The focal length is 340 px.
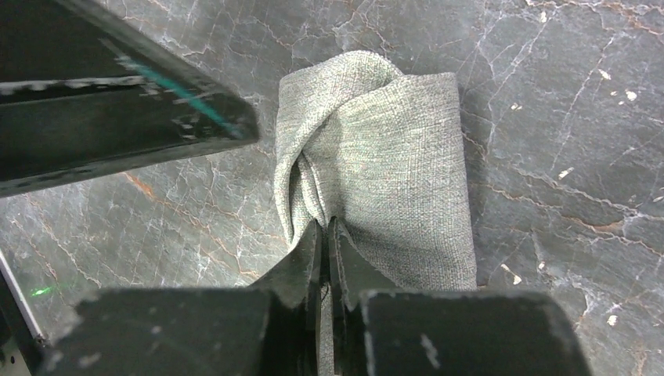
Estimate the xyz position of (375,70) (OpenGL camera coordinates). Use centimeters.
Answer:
(1.6, 4.2, -11.9)

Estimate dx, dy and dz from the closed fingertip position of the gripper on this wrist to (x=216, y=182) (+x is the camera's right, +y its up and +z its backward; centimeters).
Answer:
(-6.3, 2.0, -4.1)

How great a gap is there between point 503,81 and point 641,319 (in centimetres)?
9.6

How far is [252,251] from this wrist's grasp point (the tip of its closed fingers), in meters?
0.054

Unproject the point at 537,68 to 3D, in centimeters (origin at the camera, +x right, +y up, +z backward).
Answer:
(7.8, 4.5, -12.6)

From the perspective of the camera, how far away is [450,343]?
31 millimetres

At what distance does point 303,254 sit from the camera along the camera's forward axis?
10.1cm

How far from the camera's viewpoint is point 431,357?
0.030 metres

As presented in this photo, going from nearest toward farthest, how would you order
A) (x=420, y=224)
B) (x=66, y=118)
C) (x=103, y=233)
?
(x=66, y=118), (x=420, y=224), (x=103, y=233)

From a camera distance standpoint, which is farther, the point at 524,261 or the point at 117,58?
the point at 524,261

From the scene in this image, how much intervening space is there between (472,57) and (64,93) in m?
0.138

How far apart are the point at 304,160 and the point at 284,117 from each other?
22 millimetres

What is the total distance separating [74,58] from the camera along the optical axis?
88 millimetres

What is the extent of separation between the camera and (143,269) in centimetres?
21.7

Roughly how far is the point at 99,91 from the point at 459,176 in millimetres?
111

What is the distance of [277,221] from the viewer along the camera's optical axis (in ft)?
0.570

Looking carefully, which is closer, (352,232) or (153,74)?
(153,74)

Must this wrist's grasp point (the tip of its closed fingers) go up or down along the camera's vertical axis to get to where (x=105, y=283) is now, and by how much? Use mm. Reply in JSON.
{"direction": "down", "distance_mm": 49}

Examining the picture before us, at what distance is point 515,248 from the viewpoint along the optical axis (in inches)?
5.11

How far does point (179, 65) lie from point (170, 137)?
0.069 feet

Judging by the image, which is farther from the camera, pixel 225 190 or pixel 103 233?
pixel 103 233

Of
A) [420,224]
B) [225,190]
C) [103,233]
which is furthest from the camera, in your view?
[103,233]

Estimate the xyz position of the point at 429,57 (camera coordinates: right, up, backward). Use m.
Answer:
(0.042, 0.055, -0.142)

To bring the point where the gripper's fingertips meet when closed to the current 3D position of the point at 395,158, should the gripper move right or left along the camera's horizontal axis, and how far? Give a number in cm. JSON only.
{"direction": "right", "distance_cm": 2.4}

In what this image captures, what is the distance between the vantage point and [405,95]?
4.38 inches

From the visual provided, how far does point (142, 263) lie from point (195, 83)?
0.164 m

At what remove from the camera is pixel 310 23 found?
6.49 inches
